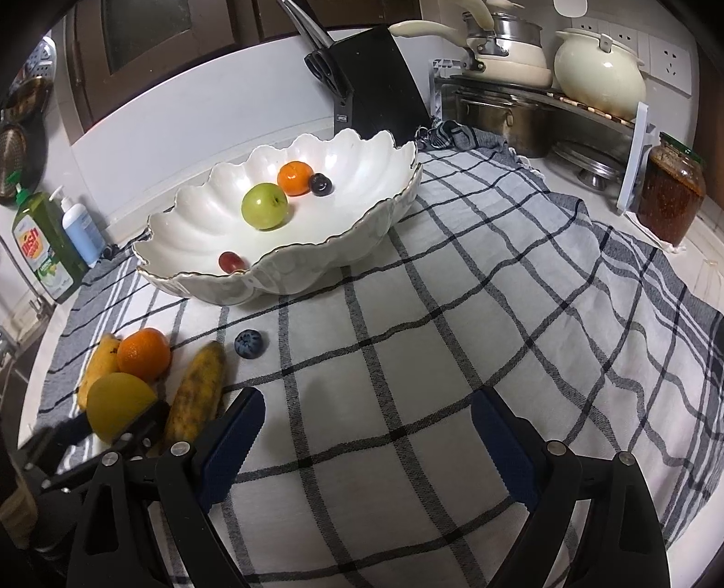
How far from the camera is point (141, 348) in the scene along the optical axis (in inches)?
6.18

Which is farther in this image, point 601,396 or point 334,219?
point 334,219

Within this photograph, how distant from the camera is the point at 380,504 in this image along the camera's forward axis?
10.9 cm

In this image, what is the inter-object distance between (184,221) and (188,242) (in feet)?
0.108

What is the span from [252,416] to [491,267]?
0.655 feet

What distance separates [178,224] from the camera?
0.891 feet

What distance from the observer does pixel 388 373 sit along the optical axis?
0.532 ft

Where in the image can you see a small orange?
[296,178]

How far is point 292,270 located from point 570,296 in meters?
0.206

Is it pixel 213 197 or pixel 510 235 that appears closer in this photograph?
pixel 510 235

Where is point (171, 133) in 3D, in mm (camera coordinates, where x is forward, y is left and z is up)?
(365, 343, 295)

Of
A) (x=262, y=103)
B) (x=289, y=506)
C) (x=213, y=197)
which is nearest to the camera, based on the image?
(x=289, y=506)

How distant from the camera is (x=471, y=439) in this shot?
0.414ft

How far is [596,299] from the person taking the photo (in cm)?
17.0

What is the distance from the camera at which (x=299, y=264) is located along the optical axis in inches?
6.21

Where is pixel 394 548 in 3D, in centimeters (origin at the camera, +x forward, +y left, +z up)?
(9.2, -1.5, -11.9)

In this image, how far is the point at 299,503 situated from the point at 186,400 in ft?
0.289

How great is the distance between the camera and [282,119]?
0.441m
